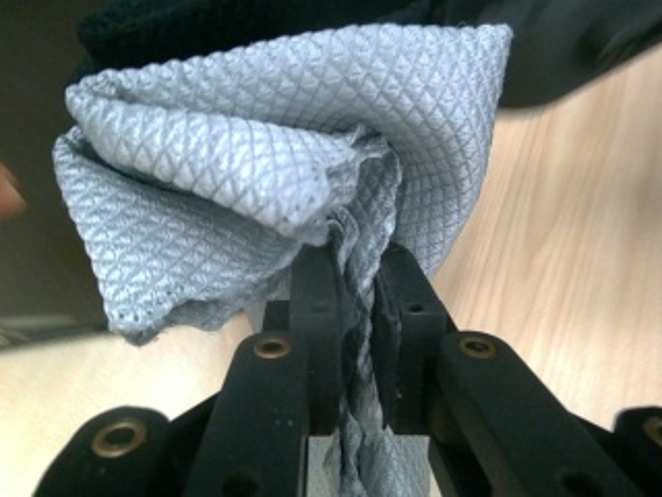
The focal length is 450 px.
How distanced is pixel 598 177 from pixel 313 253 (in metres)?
0.168

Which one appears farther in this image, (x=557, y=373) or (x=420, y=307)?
(x=557, y=373)

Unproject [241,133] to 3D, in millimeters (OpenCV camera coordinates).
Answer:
(-13, -17, 66)

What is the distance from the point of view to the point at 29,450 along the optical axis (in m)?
0.137

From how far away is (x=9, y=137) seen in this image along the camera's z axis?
8.3cm

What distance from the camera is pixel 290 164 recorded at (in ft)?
0.225

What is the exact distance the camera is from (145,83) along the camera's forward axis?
0.062 m

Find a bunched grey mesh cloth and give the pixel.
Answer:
(282, 133)

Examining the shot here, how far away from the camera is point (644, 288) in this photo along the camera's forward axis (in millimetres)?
186

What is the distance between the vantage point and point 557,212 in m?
0.195

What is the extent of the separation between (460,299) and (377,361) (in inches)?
3.85

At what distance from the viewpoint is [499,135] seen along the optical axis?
0.207 metres

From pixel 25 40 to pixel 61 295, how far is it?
0.083m

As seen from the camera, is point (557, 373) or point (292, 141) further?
point (557, 373)

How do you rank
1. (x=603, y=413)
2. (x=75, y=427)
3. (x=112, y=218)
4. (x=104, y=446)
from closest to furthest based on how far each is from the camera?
(x=104, y=446) < (x=112, y=218) < (x=75, y=427) < (x=603, y=413)

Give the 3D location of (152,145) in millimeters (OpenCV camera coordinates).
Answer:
(-26, -15, 63)

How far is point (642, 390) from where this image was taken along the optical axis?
169 mm

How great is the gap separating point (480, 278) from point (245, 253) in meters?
0.118
